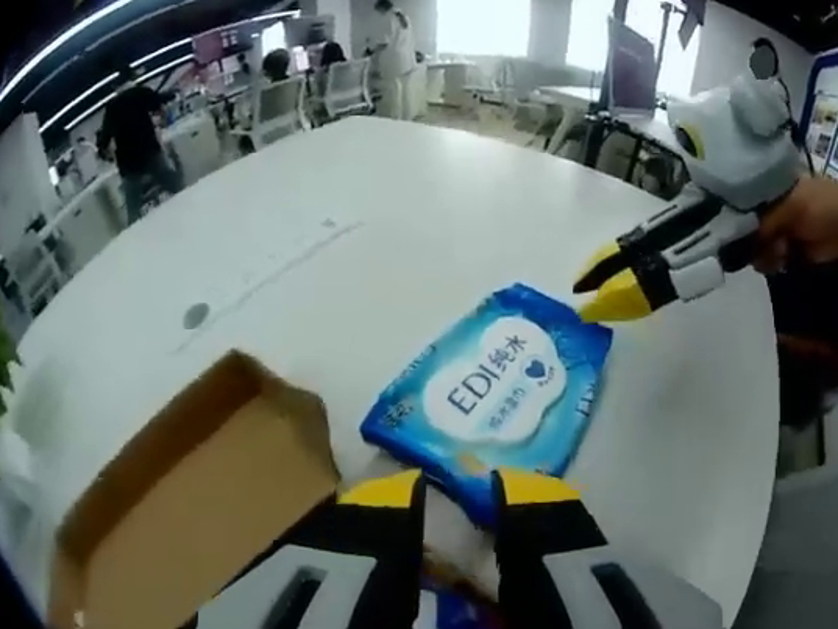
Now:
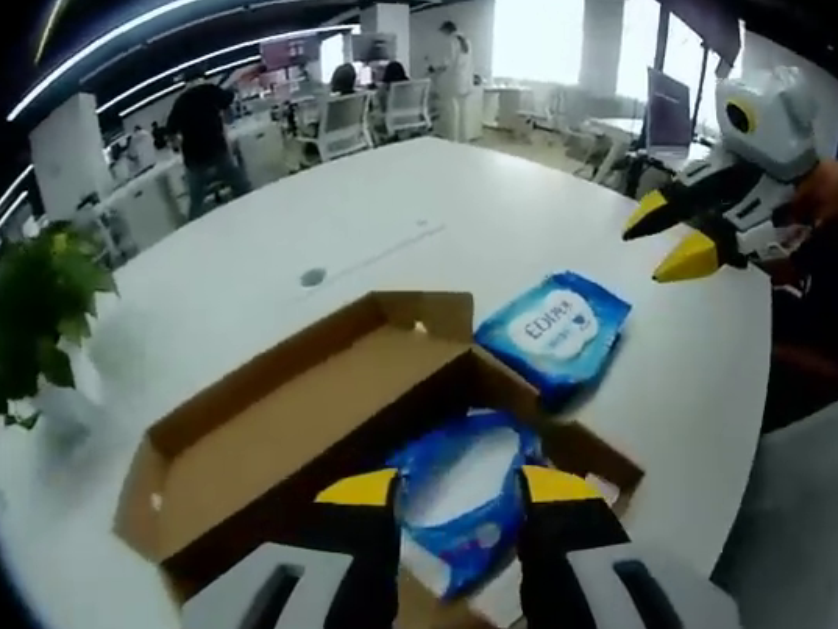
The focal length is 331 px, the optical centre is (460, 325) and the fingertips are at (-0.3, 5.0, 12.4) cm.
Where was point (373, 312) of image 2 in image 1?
[241, 379]
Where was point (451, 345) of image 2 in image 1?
[316, 468]
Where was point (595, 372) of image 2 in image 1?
[563, 457]
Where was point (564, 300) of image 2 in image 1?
[512, 335]
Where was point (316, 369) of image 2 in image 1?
[185, 462]
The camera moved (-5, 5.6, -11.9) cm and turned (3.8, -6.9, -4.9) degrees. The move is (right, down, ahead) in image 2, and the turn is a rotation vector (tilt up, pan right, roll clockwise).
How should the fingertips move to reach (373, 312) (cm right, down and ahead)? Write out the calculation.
In image 1: (241, 379)
Lens distortion: too large to triangulate
Depth by eye ≈ 34.9 cm
Right of the camera = (x − centre x) × depth / focal length = (373 − 460) × 34.9 / 331 = -9.2 cm
Down from the camera = (y − centre y) × depth / focal length = (312 − 325) × 34.9 / 331 = -1.4 cm
From the fingertips = (right, down, depth) − fingertips = (-9.2, -1.4, 34.9) − (-0.3, 5.0, 12.4) = (-8.9, -6.4, 22.5) cm
Between the fingers? no
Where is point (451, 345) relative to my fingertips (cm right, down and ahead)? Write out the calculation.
In image 1: (316, 468)
Lens distortion: too large to triangulate
Depth by eye ≈ 25.1 cm
Right of the camera = (x − centre x) × depth / focal length = (451 − 460) × 25.1 / 331 = -0.7 cm
Down from the camera = (y − centre y) × depth / focal length = (345 − 325) × 25.1 / 331 = 1.5 cm
From the fingertips = (right, down, depth) − fingertips = (-0.7, 1.5, 25.1) − (-0.3, 5.0, 12.4) = (-0.4, -3.5, 12.7) cm
Between the fingers? no
